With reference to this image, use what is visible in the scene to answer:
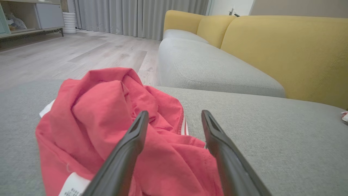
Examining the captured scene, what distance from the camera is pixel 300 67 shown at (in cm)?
61.6

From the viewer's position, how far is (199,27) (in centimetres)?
231.9

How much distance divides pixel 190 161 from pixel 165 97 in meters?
0.107

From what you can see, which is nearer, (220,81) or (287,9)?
(220,81)

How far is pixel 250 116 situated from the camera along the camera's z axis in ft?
0.866

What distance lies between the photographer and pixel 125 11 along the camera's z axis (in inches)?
114.21

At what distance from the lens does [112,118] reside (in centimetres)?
10.4

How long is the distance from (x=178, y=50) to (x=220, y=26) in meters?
0.973

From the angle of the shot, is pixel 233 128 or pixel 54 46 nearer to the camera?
pixel 233 128

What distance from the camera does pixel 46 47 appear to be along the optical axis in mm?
1552

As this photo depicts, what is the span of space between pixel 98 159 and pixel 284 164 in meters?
0.226

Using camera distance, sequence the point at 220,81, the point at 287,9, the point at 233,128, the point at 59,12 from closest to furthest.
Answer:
the point at 233,128
the point at 220,81
the point at 287,9
the point at 59,12

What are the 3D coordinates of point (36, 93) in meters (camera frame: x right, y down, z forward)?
(-0.279, -0.022, 0.257)

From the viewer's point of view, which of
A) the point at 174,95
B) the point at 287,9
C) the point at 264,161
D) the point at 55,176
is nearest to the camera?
the point at 55,176

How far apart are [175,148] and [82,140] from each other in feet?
0.281

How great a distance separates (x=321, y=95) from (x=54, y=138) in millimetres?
889

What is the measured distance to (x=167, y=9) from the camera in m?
2.954

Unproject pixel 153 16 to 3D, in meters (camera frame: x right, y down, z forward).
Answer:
(-0.476, -2.008, 3.011)

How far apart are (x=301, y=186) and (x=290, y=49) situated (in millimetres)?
792

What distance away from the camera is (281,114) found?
0.966ft

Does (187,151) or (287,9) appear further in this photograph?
(287,9)

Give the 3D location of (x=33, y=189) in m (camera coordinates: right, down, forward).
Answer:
(-0.131, 0.079, 0.114)

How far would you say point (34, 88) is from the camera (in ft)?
0.894
